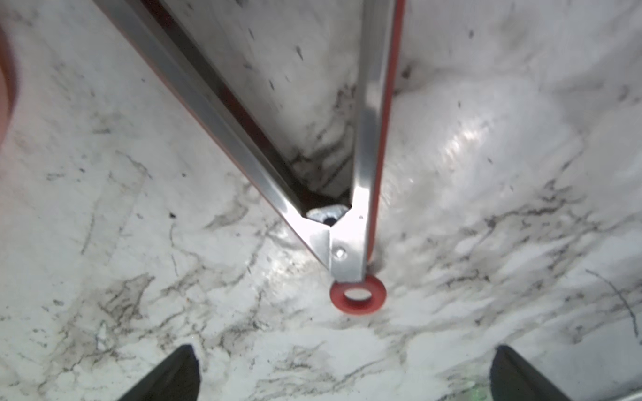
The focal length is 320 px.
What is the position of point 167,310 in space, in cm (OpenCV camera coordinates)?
(-7.5, 5.1, 16.5)

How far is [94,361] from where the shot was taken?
0.628ft

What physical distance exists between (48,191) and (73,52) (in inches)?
2.30

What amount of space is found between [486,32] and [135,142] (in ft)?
0.410

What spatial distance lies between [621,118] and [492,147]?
43 millimetres

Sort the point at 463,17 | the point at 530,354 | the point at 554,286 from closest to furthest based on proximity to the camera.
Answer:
the point at 463,17 < the point at 554,286 < the point at 530,354

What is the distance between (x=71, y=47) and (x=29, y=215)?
76 millimetres

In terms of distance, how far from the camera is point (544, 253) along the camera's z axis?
5.00 inches

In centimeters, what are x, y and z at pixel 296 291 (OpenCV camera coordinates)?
(-1.1, 4.0, 15.1)

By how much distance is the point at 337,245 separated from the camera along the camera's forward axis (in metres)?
0.112

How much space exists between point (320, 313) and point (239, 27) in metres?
0.120

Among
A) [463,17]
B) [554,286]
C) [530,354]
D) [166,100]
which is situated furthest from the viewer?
[530,354]

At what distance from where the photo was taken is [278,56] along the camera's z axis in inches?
3.95

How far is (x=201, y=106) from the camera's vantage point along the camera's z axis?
0.299 ft

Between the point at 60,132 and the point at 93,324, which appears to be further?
the point at 93,324

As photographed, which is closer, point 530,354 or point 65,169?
point 65,169

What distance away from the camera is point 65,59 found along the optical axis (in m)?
0.108

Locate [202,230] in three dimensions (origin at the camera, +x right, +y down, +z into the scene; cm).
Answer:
(-4.9, 1.1, 13.8)

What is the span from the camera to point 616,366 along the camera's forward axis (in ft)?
0.515

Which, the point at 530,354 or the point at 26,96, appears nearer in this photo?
the point at 26,96

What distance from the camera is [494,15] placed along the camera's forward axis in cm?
8.7

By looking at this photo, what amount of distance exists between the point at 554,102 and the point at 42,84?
0.565ft

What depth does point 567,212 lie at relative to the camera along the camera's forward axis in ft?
0.382
